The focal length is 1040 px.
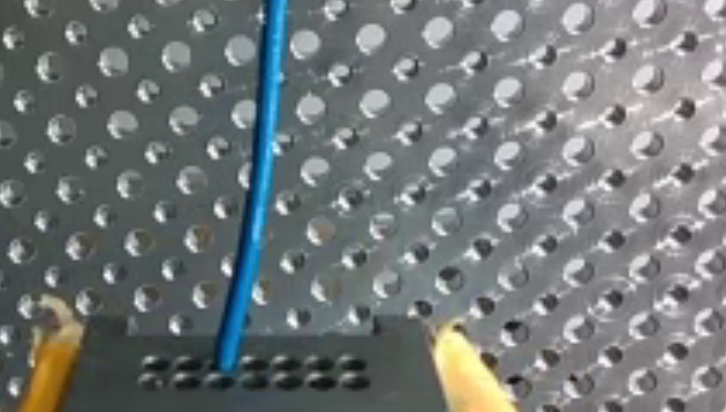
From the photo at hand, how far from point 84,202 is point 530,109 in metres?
0.143

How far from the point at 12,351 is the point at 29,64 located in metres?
0.100

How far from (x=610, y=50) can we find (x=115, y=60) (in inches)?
5.85

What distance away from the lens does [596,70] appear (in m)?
0.323

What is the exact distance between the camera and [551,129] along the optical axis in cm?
32.8

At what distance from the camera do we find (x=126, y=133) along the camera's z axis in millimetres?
324

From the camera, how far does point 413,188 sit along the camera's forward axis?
1.091 ft

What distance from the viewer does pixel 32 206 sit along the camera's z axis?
33.0cm

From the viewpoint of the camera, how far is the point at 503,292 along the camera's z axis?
0.345m

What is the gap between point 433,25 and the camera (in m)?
0.317

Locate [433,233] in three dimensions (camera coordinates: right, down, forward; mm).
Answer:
(22, 9, 337)

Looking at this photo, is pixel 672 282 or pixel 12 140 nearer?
pixel 12 140

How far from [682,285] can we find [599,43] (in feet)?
0.274

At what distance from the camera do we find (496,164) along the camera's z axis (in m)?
0.331

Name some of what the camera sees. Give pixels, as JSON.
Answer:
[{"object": "blue cable", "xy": [261, 181]}, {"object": "connector", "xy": [254, 406]}]

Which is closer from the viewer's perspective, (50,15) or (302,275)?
(50,15)

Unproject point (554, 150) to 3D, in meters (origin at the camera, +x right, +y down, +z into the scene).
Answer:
(0.058, -0.017, 0.330)
